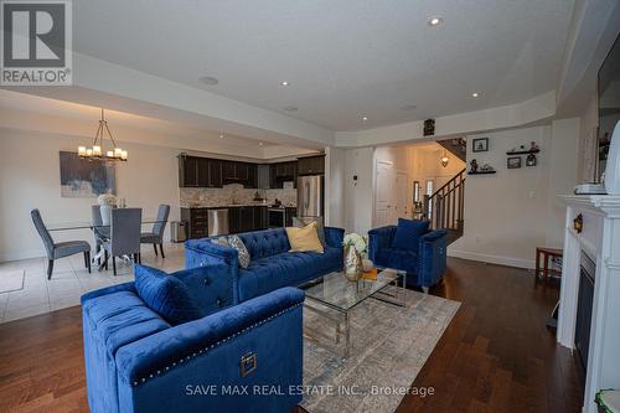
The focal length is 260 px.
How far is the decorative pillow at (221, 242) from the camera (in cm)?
301.2
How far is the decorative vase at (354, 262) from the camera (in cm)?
263.3
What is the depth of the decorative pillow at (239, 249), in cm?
297.6
